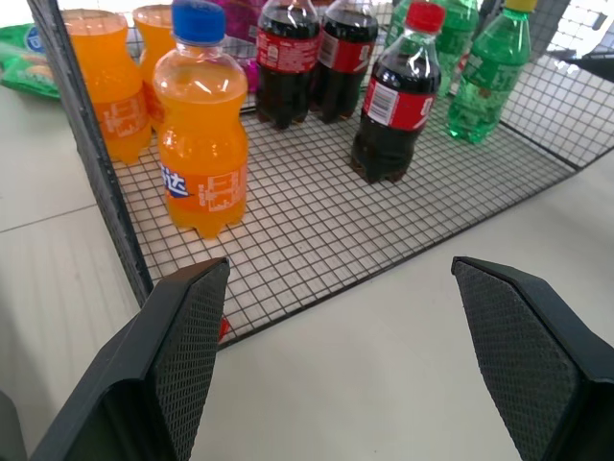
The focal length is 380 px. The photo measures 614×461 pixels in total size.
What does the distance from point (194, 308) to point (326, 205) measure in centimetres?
27.3

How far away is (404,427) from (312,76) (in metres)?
0.33

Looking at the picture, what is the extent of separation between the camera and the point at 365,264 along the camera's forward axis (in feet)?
0.98

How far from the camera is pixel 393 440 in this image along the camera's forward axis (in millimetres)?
210

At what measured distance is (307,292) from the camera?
27.4cm

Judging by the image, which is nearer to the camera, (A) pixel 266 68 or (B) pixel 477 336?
(B) pixel 477 336

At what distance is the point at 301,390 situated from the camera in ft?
0.73

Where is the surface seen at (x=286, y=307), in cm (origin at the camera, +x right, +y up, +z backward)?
(-1.4, -5.3, -26.2)

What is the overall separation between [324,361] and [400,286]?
8.8 centimetres

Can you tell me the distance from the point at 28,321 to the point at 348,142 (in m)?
0.33

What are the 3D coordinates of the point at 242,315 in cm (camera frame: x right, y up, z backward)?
(-4.3, -5.6, -25.4)

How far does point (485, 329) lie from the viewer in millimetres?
88

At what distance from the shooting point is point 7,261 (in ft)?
0.85

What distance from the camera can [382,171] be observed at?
360 mm

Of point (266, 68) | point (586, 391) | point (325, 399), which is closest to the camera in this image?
point (586, 391)

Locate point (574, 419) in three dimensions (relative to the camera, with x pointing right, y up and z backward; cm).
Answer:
(4.4, -3.1, -6.0)

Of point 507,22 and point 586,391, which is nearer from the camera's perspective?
point 586,391

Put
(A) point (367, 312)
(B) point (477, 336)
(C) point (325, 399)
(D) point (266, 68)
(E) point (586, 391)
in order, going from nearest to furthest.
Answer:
(E) point (586, 391) → (B) point (477, 336) → (C) point (325, 399) → (A) point (367, 312) → (D) point (266, 68)

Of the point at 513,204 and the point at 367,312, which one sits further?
the point at 513,204

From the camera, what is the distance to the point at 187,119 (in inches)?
8.71

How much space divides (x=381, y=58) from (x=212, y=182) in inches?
7.09

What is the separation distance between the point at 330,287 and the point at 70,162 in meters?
0.26

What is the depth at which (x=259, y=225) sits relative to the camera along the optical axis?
316mm
